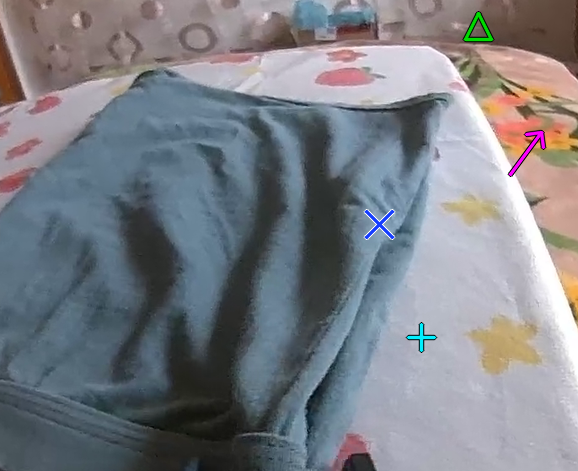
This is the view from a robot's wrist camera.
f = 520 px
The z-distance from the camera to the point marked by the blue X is 202mm.
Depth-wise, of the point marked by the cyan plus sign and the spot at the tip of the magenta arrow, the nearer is the point marked by the cyan plus sign.
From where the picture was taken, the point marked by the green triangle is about 1893mm away.
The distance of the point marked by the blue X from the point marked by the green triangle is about 2031mm.
